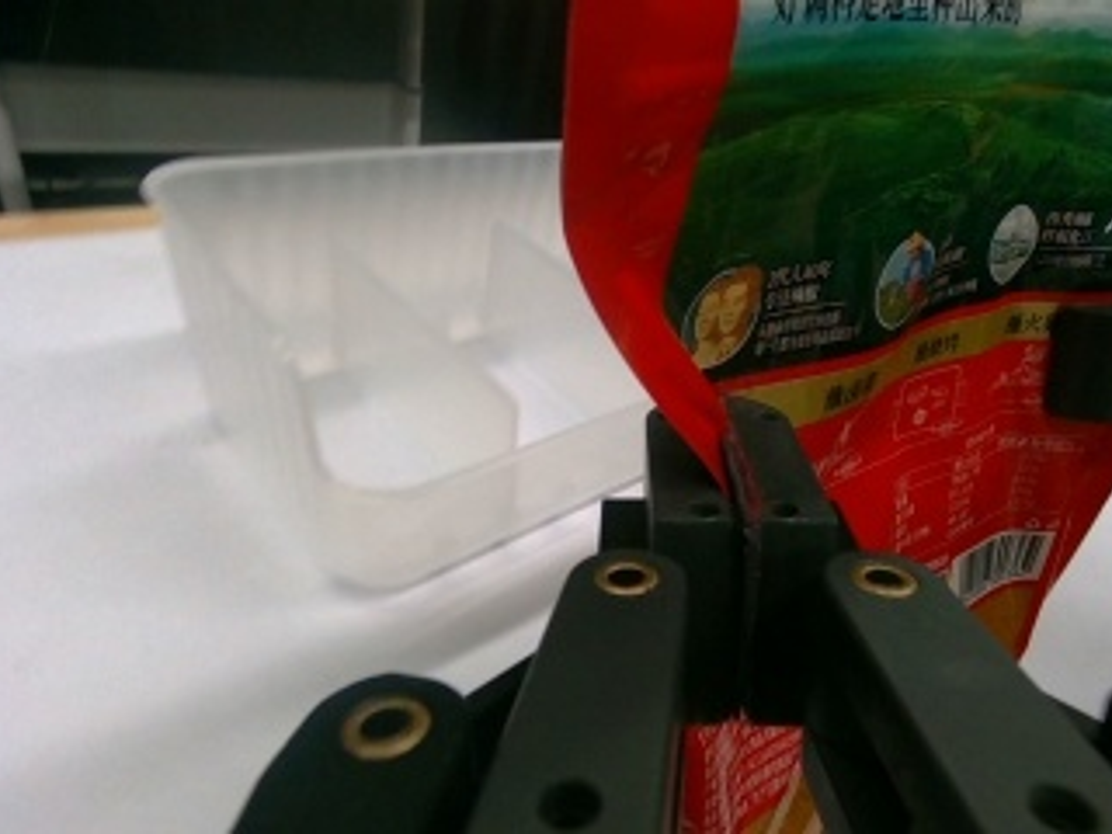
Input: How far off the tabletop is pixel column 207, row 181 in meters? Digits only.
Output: 0.087
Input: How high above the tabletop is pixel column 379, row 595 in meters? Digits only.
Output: 0.000
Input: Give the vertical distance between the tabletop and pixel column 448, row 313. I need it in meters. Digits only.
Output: 0.015
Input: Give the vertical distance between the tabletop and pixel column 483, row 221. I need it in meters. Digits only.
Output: 0.059
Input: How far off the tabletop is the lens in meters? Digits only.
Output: 0.199
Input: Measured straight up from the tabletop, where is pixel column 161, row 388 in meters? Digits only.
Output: 0.000
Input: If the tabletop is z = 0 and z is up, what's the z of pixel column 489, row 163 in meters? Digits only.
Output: 0.085
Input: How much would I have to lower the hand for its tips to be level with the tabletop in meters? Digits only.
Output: 0.133
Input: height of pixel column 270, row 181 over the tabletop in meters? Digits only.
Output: 0.084
